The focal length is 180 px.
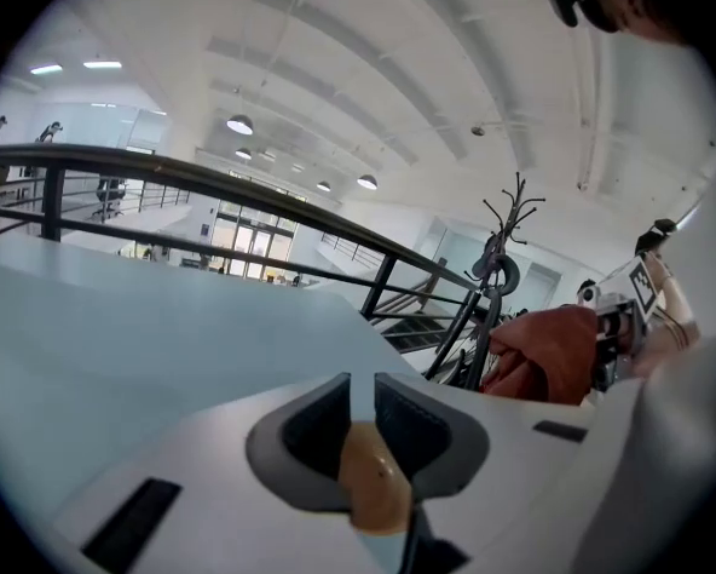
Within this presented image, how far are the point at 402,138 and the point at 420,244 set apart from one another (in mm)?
2747

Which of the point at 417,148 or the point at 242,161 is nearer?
the point at 417,148

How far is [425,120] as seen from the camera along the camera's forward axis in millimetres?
2854

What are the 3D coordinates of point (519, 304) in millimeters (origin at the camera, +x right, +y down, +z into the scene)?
(4286, 471, 3947)

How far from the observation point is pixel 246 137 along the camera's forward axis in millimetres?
4441

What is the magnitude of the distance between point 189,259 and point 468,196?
879.1 centimetres

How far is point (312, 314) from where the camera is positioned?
482 millimetres

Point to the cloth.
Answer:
[547, 352]

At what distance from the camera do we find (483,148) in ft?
9.119

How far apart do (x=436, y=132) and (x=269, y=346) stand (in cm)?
476.1

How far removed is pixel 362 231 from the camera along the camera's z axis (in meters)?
0.741

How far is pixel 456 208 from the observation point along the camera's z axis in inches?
148.33

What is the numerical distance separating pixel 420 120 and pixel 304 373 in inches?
183.89

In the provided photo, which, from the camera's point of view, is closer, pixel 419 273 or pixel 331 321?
pixel 331 321

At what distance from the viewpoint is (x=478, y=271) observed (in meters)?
0.921

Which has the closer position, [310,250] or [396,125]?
[396,125]

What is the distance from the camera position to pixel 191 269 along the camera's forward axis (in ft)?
1.259

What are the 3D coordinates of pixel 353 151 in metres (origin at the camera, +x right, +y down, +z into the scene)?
(-0.128, -4.251, 5.003)
